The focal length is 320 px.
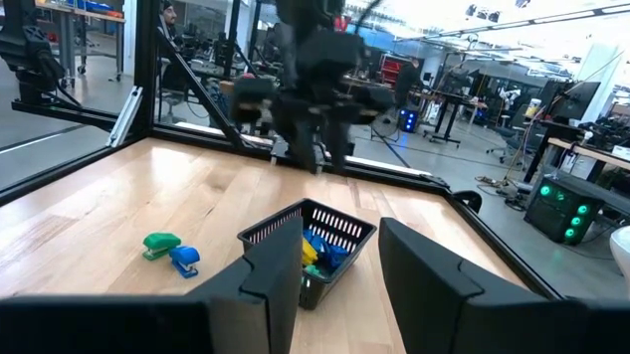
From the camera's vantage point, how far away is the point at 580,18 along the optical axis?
13.171 ft

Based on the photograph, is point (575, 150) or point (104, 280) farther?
point (575, 150)

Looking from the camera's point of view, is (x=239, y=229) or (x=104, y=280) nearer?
(x=104, y=280)

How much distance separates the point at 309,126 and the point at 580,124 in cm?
392.4

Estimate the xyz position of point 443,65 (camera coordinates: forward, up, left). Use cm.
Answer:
(460.1, 160.0, -183.4)

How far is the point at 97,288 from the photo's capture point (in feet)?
0.985

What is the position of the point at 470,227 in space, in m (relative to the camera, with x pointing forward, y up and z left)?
(0.637, -0.099, -0.307)

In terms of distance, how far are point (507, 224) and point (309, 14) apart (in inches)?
123.03

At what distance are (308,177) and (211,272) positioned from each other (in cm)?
38.4

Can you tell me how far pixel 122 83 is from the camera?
376.3cm

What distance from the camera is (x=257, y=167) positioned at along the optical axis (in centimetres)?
69.7

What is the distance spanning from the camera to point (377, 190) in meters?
0.723

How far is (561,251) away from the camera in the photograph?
8.423ft

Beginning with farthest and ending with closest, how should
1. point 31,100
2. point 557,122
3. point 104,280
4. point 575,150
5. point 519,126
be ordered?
1. point 519,126
2. point 557,122
3. point 575,150
4. point 31,100
5. point 104,280

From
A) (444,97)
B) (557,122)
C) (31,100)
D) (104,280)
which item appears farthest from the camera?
(444,97)

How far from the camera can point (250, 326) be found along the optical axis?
48 mm

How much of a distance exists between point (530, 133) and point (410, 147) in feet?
4.478

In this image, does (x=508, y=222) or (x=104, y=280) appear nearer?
(x=104, y=280)

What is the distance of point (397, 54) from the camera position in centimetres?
453.8

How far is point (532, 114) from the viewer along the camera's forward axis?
357.3cm

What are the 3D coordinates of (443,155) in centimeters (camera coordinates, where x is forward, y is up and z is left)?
(419.6, 27.9, -166.9)

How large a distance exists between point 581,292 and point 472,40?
3.667m

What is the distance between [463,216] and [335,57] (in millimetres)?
502
